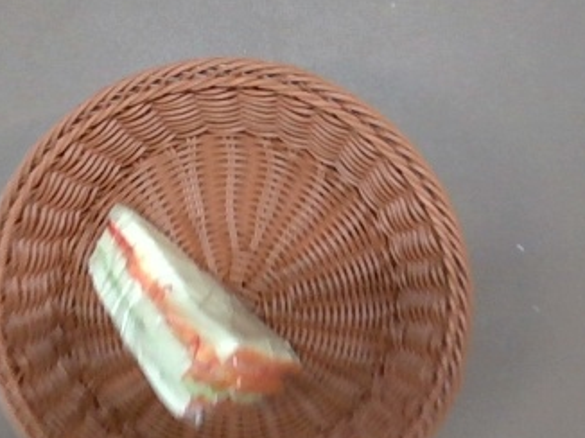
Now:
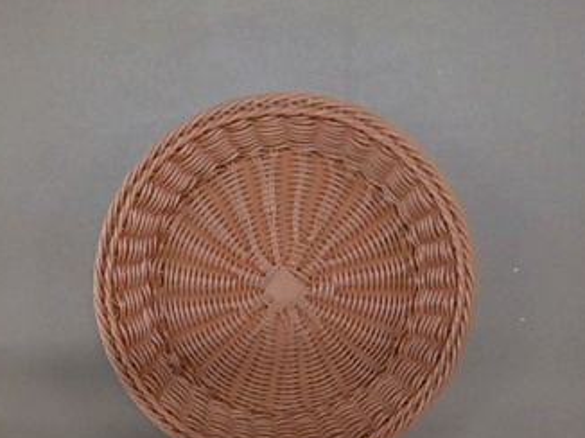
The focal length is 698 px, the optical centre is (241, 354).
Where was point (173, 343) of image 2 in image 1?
[102, 395]
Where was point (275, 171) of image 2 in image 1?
[196, 163]
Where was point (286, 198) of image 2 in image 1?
[215, 196]
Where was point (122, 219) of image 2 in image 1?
[4, 255]
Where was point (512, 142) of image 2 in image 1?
[497, 85]
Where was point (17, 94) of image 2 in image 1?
out of view
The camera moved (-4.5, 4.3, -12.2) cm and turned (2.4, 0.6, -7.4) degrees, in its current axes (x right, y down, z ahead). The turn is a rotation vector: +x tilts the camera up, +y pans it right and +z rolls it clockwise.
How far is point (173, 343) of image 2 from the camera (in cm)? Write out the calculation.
Match in image 1: (102, 395)
Lens distortion: small
With the camera's turn undone = (102, 395) rotated by (-2.4, -0.6, 7.4) degrees = (88, 406)
Disparity in x = 88 - 173 = -85 px
Pixels from centre = 88 - 241 = -153 px
Depth = (focal length * move right - pixels from centre * move ahead) / disparity = (698 * (-4.5) - (-153) * (-12.2)) / (-85) = (-3141 - 1866.6) / (-85) = -5007.6 / (-85) = 58.9 cm
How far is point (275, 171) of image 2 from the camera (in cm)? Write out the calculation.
Match in image 1: (196, 163)
Lens distortion: small
With the camera's turn undone = (196, 163) rotated by (-2.4, -0.6, 7.4) degrees = (212, 189)
Disparity in x = 212 - 275 = -63 px
Pixels from centre = 212 - 241 = -29 px
Depth = (focal length * move right - pixels from centre * move ahead) / disparity = (698 * (-4.5) - (-29) * (-12.2)) / (-63) = (-3141 - 353.8) / (-63) = -3494.8 / (-63) = 55.5 cm
